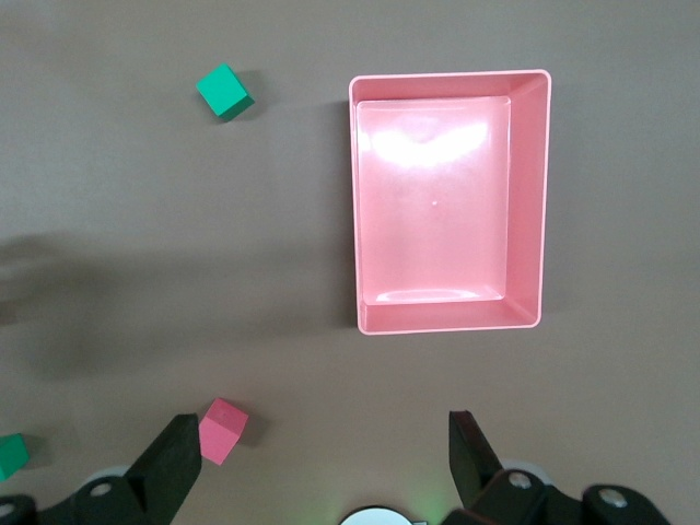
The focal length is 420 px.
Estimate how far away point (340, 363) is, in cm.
67.0
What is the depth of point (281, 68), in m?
0.581
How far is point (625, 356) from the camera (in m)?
0.671
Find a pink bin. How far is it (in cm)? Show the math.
Position in the image: (528, 208)
Endpoints: (449, 74), (457, 329)
Span in pixels = √((457 - 449)² + (329 - 74)²) = 255 px
True span ≈ 32.6 cm
Distance from the camera = focal length · true span / span in pixels = 420 · 32.6 / 255 = 53.7 cm
